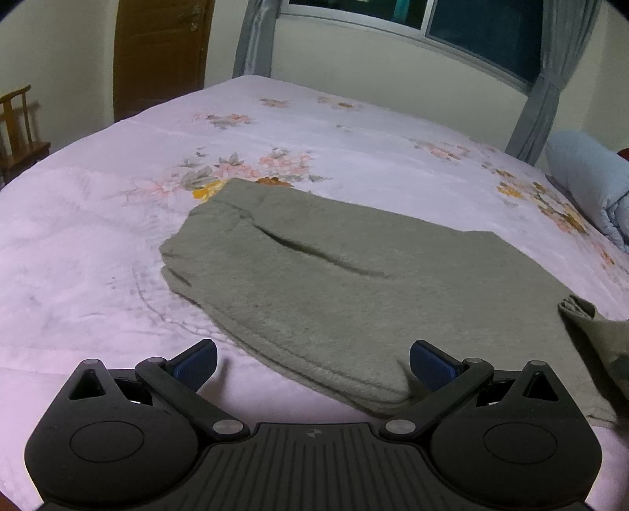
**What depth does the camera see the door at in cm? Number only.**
128.9

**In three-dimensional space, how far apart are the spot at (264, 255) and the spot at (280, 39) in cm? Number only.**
171.8

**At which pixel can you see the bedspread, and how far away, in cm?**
(98, 236), 23.2 centimetres

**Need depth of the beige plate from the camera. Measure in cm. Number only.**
No beige plate visible

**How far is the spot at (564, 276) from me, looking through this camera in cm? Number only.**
35.8

